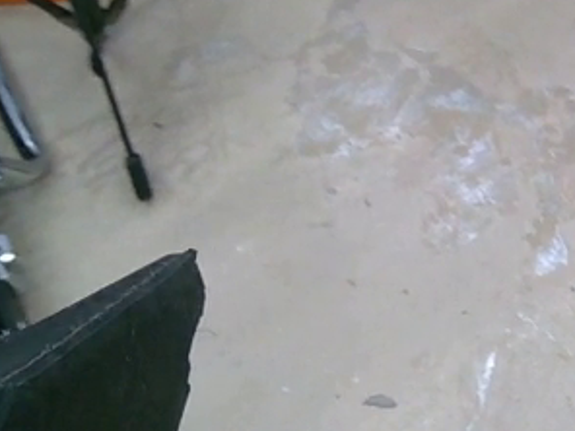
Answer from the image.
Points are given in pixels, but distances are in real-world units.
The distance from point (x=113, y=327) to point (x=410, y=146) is 33 centimeters.
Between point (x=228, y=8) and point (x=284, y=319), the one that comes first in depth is point (x=284, y=319).
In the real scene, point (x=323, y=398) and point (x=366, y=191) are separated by 10 centimeters, point to point.
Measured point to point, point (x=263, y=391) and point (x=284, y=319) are 3 centimeters apart.
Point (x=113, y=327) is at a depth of 12 centimeters.
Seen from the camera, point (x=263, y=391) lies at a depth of 39 centimeters.
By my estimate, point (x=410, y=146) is 44 centimeters from the camera.
